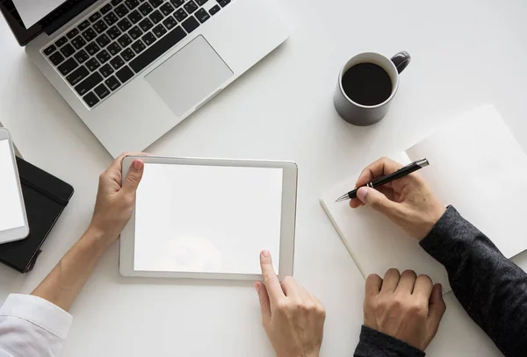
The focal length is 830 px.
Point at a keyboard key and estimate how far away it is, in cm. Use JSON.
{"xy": [157, 49], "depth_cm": 113.2}
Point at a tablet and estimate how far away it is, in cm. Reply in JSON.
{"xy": [209, 219], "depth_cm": 112.0}
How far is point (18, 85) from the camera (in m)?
1.144
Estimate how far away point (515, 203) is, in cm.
111.5
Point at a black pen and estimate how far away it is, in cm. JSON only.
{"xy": [387, 178], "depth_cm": 109.2}
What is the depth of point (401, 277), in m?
1.119
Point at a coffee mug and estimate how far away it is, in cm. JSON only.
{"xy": [368, 86], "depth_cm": 110.0}
